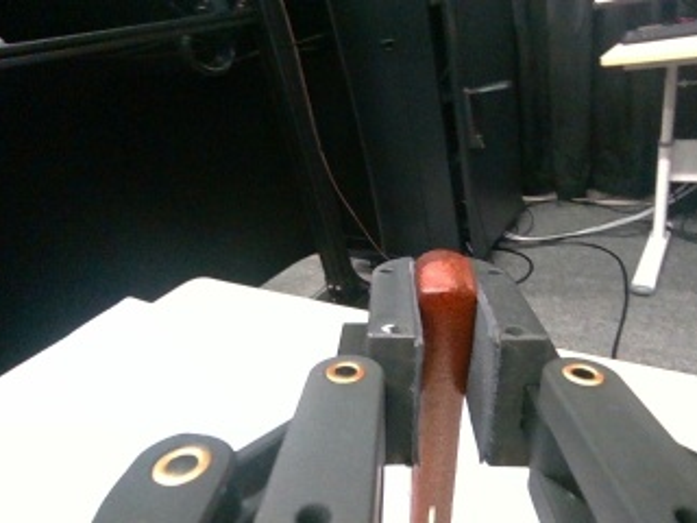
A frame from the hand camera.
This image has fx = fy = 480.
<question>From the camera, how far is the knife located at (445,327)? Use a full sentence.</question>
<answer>The depth of the knife located at (445,327) is 9.0 centimeters.</answer>
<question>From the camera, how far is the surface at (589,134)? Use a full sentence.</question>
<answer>The depth of the surface at (589,134) is 201.6 centimeters.</answer>
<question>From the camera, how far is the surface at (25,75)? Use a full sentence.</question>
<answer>The depth of the surface at (25,75) is 102.5 centimeters.</answer>
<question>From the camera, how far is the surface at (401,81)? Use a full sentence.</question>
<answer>The depth of the surface at (401,81) is 140.7 centimeters.</answer>
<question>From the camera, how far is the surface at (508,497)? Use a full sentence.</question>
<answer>The depth of the surface at (508,497) is 27.5 centimeters.</answer>
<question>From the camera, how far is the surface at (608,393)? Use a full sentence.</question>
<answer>The depth of the surface at (608,393) is 6.2 centimeters.</answer>
